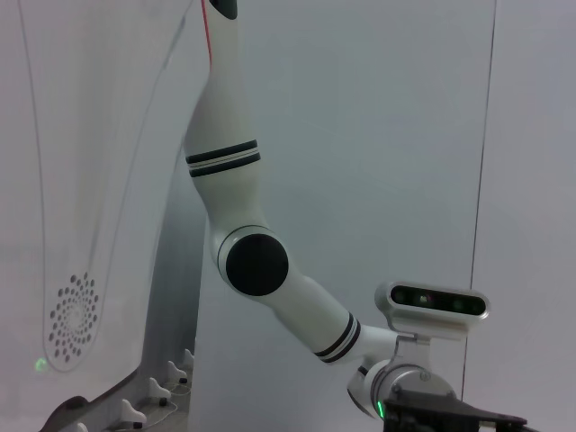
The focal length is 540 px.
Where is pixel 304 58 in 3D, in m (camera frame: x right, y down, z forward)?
(0.015, -0.231, 0.796)

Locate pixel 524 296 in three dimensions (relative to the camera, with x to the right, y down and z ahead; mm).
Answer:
(327, 113, 781)

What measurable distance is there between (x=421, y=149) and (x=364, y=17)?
8.13 inches

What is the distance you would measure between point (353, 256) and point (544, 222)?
0.888ft

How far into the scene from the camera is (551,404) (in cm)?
78.3

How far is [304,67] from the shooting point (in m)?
0.796

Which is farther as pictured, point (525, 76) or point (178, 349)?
point (178, 349)

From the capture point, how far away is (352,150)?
0.795 m

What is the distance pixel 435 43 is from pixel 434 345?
17.10 inches

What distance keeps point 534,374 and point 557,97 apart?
1.286 feet

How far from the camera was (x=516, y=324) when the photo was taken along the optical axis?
2.574ft

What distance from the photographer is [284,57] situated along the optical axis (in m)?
0.799

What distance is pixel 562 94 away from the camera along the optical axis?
76.2cm

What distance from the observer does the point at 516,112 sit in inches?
30.32

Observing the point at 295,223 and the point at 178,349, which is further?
the point at 178,349

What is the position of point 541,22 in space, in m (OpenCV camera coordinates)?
(0.341, -0.269, 0.760)

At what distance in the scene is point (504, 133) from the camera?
0.773 metres

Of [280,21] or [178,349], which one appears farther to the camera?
[178,349]

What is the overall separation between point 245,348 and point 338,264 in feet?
0.632

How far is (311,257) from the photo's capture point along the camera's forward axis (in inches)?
31.94

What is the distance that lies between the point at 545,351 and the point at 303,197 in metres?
0.408
